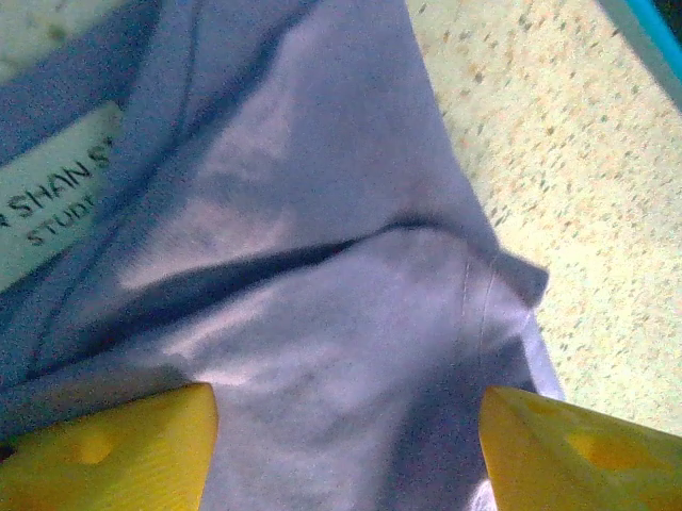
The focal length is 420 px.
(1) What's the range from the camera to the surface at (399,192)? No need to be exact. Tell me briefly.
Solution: 121 mm from the camera.
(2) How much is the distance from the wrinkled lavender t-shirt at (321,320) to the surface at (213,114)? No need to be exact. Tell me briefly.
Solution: Best guess: 59 mm.
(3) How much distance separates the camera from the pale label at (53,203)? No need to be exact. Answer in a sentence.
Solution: The camera is 76 mm from the pale label at (53,203).
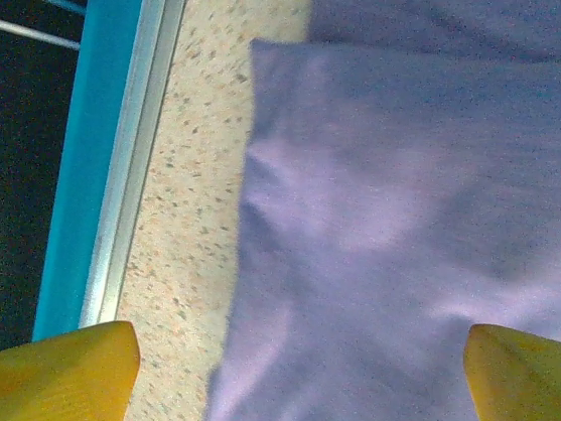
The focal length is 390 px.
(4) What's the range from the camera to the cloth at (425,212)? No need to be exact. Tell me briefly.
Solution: 144 mm from the camera.
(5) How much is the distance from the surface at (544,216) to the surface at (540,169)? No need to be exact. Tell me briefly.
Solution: Best guess: 16 mm.
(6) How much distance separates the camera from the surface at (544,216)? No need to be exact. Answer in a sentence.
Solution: The camera is 129 mm from the surface at (544,216).
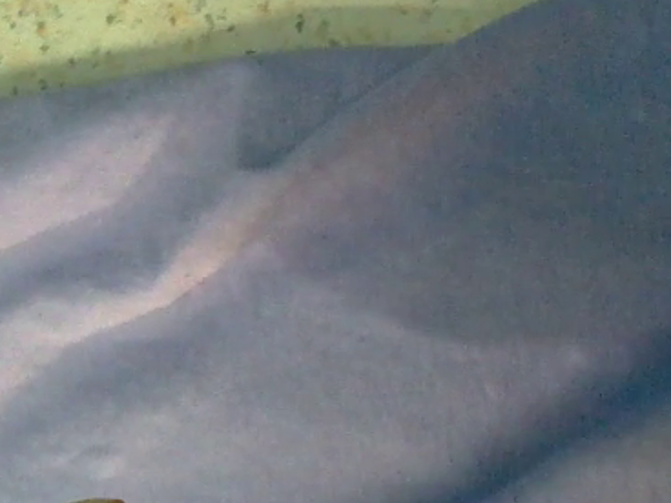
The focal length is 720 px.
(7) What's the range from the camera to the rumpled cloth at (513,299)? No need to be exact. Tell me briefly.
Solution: 126 mm from the camera.
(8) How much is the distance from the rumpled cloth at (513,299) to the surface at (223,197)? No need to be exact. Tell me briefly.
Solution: Best guess: 63 mm.
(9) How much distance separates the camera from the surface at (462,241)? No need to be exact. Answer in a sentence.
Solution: The camera is 129 mm from the surface at (462,241).
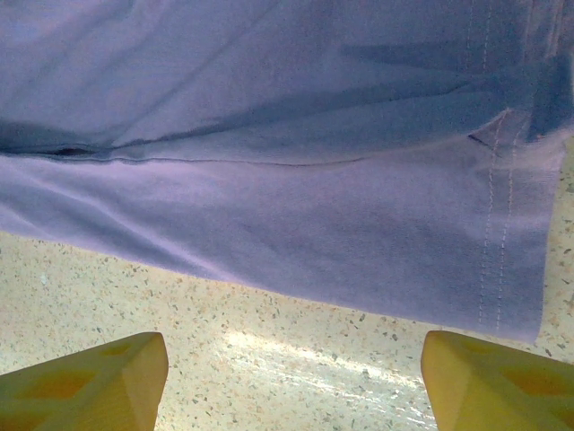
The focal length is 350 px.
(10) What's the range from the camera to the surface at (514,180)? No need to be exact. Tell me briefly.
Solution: 143 mm from the camera.
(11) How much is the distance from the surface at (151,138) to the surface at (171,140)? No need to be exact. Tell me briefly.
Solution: Best guess: 22 mm.
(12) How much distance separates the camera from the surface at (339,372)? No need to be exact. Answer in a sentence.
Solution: The camera is 187 mm from the surface at (339,372).
